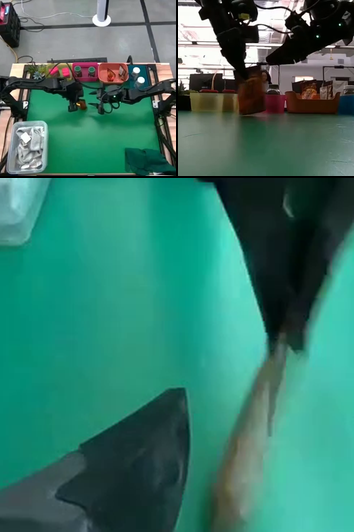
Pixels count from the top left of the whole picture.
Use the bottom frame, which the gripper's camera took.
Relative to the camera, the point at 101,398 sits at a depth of 291 mm.
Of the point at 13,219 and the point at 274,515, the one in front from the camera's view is the point at 274,515.
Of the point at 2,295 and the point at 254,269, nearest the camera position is the point at 254,269.
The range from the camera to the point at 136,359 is 311 mm.
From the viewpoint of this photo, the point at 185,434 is 103 mm away.
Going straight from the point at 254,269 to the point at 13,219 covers 276 mm.
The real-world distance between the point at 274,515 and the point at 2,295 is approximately 240 mm.
